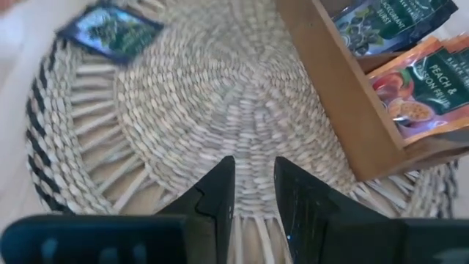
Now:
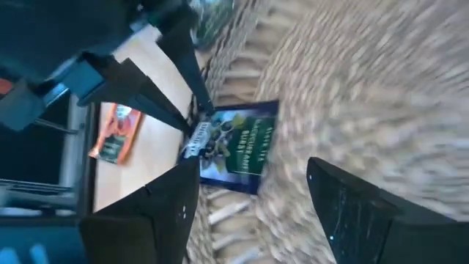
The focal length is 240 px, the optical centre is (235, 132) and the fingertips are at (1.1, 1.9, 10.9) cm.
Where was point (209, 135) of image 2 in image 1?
[104, 21]
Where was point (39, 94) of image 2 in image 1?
out of view
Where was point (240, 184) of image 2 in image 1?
[114, 56]
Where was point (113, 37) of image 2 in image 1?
out of view
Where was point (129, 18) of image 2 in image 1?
out of view
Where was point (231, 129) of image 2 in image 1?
[124, 26]
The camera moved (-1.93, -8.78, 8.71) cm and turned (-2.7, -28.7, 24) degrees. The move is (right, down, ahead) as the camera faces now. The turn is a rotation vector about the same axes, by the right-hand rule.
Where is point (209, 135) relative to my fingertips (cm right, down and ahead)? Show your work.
In image 1: (104, 21)
Lens distortion: small
Without the rotation = (104, 21) rotated by (2.7, 28.7, -24) degrees = (201, 57)
Shift in y = 57 - 135 = -78 px
Pixels from centre = 57 - 132 = -75 px
Depth = (focal length · move down - pixels from centre · move ahead) / shift = (240 · (-8.78) - (-75) · 8.71) / (-78) = (-2107.2 - (-653.25)) / (-78) = -1453.95 / (-78) = 18.6 cm
Right of the camera = (x - centre x) · depth / focal length = (209 - 235) · 18.6 / 240 = -2.0 cm
Down from the camera = (y - centre y) · depth / focal length = (135 - 132) · 18.6 / 240 = 0.2 cm
From the fingertips = (right, down, depth) - fingertips = (-2.0, 0.2, 18.6) - (1.1, 1.9, 10.9) = (-3.1, -1.7, 7.7) cm
If I closed now, would that point be between the fingertips? no
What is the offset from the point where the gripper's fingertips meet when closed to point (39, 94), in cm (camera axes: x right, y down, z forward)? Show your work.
In image 1: out of view, so can't triangulate
Estimated depth ≈ 14.5 cm
Right of the camera ≈ -12.0 cm
Down from the camera ≈ -2.3 cm
From the fingertips = (right, down, depth) - fingertips = (-12.0, -2.3, 14.5) - (1.1, 1.9, 10.9) = (-13.1, -4.2, 3.6) cm
If I closed now, would that point be between the fingertips? no
